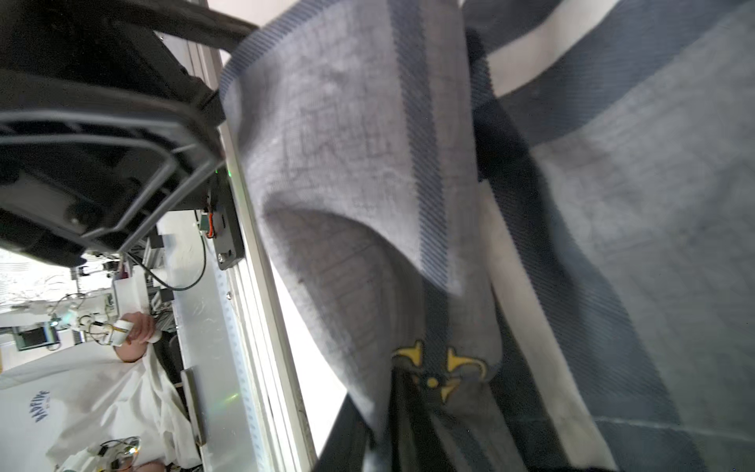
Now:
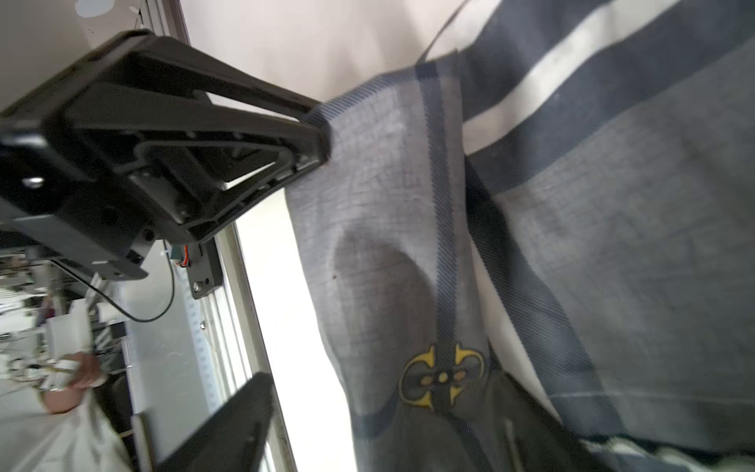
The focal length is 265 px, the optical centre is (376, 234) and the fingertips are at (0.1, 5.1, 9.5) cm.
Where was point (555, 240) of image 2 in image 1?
[621, 209]
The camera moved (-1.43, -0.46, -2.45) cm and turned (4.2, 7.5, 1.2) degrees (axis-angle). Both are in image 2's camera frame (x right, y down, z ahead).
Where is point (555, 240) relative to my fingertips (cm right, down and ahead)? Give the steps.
Match in image 1: (621, 209)
Lens distortion: small, but non-square pixels can throw off triangulation
Depth ≈ 11.1 cm
Right of the camera = (x - centre x) * depth / focal length = (555 - 376) * 11.1 / 265 = 7.5 cm
Down from the camera = (y - centre y) * depth / focal length = (240 - 234) * 11.1 / 265 = 0.3 cm
From the fingertips = (right, down, depth) - fingertips = (7.5, 0.3, 11.1) - (0.1, 5.1, 9.5) = (7.4, -4.8, 1.6) cm
Between the fingers? no
